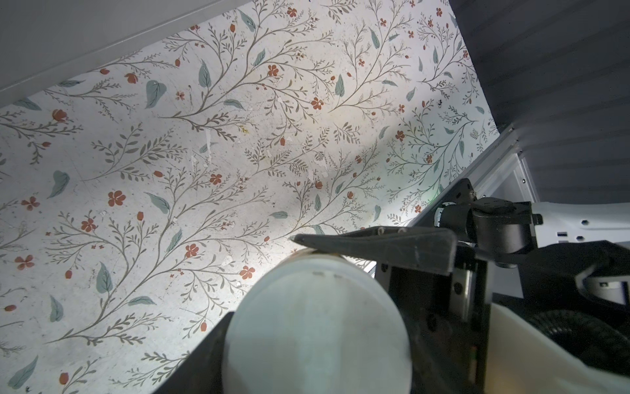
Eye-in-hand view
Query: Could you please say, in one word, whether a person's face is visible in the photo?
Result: No
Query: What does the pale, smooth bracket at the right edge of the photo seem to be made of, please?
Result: Metal
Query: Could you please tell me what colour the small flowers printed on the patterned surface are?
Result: Reddish orange
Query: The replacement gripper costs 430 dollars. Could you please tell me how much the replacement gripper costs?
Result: 430 dollars
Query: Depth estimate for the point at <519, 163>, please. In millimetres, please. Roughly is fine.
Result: 538
